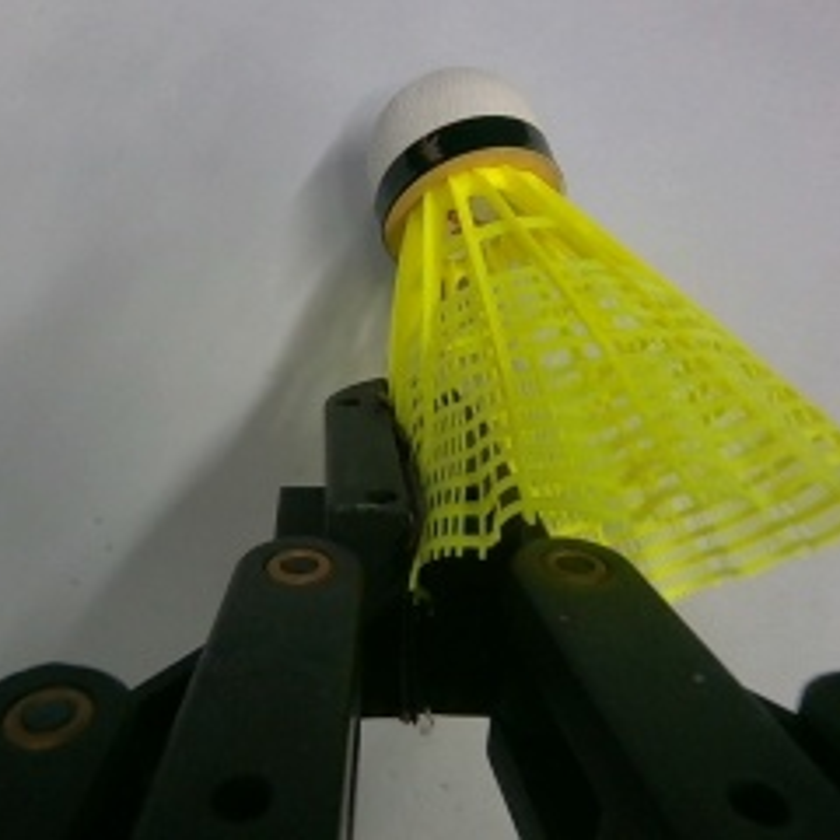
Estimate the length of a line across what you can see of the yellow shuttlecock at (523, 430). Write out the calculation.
True size ≈ 4.0 cm
Edges: (420, 536), (668, 284)
Apparent size = sqrt((668 - 420)^2 + (536 - 284)^2) = 354 px
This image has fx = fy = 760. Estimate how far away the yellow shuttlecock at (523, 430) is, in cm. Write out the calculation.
Depth = focal length * true size / apparent size = 760 * 4.0 / 354 = 8.6 cm
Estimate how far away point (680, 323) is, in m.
0.085
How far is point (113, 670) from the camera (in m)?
0.107
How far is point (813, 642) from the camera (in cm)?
12.1
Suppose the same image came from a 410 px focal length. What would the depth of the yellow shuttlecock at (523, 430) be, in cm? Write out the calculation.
Depth = focal length * true size / apparent size = 410 * 4.0 / 354 = 4.6 cm
